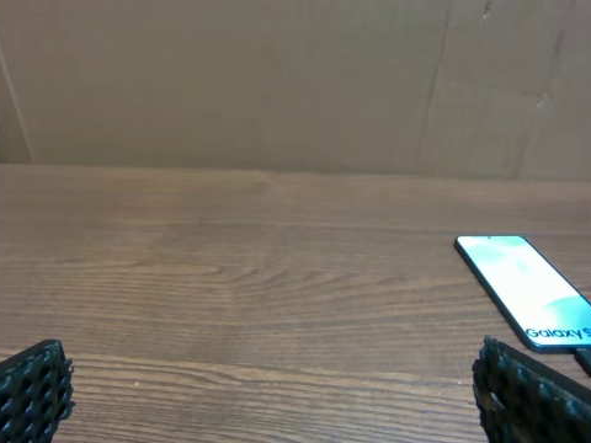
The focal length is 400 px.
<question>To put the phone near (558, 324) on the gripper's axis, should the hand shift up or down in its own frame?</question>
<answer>Down.</answer>
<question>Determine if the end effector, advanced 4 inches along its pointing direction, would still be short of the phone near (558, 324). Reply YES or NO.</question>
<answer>YES.</answer>
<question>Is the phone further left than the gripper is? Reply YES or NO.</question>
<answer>NO.</answer>
